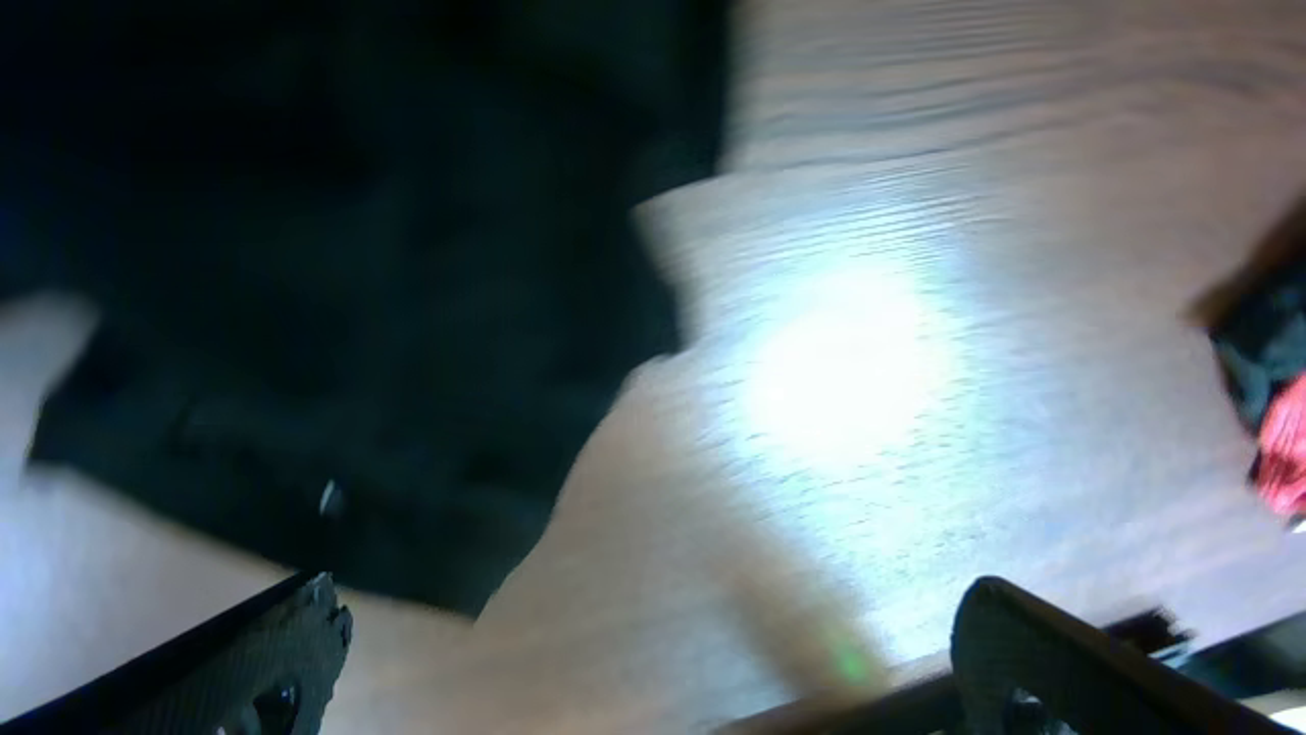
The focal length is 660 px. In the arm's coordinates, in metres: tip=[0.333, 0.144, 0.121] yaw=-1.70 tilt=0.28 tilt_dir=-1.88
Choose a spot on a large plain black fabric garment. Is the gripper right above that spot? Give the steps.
Large plain black fabric garment: pixel (329, 182)
Where the gripper would land: (538, 301)
Offset right in the picture ≈ -0.050 m
Offset up in the picture ≈ 0.040 m
Picture right, in the arm's axes = (cos(yaw), sin(yaw)) = (cos(-1.70), sin(-1.70)) = (-0.129, -0.992)
Picture up, in the arm's axes = (-sin(yaw), cos(yaw)) = (0.992, -0.129)
Move = offset right × picture right + offset up × picture up = -0.050 × (-0.129, -0.992) + 0.040 × (0.992, -0.129) = (0.046, 0.044) m
Target = tip + move = (0.333, 0.144) + (0.046, 0.044) = (0.379, 0.188) m
Length of the move = √(0.046² + 0.044²) = 0.064 m
Lined up (within 0.02 m)? 0.064 ≥ 0.02, so no
